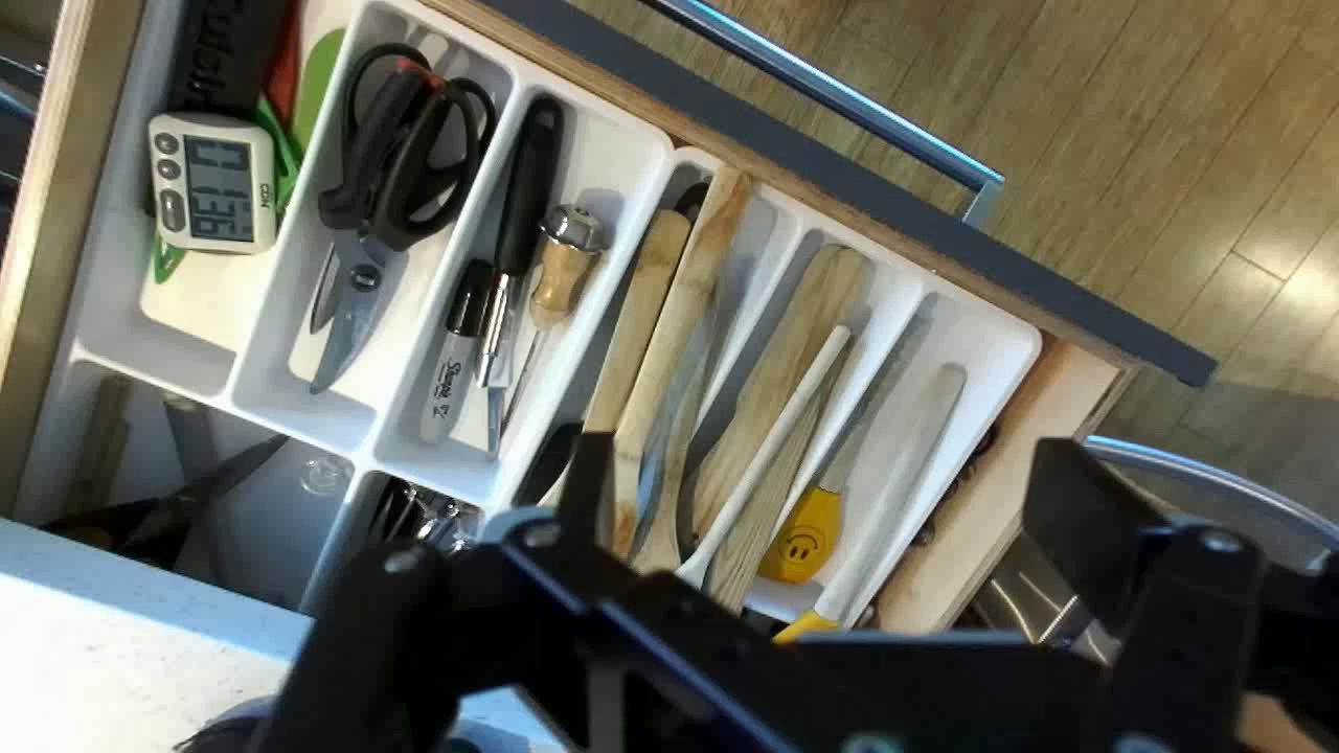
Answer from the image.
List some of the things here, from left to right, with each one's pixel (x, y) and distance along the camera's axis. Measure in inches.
- wooden handled tool: [107, 432]; 20.9 in
- black scissors: [153, 530]; 20.6 in
- white digital timer: [214, 186]; 18.0 in
- white plastic drawer organizer: [228, 335]; 20.4 in
- black scissors: [388, 197]; 18.0 in
- black marker: [449, 383]; 20.8 in
- wooden handled tool: [571, 245]; 18.9 in
- wooden handled tool: [697, 275]; 18.3 in
- wooden handled tool: [734, 565]; 21.7 in
- wooden handled tool: [832, 280]; 20.5 in
- wooden handled tool: [931, 411]; 22.5 in
- open drawer: [1042, 356]; 21.6 in

